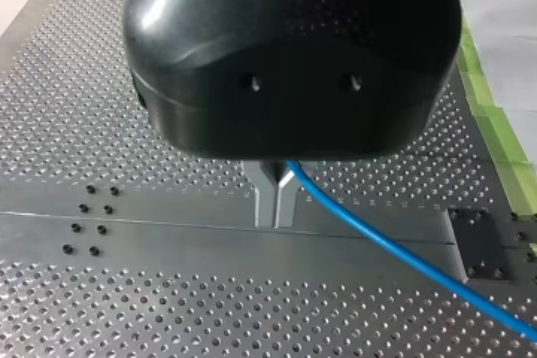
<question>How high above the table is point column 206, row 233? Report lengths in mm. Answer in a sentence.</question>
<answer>It's 0 mm up.</answer>
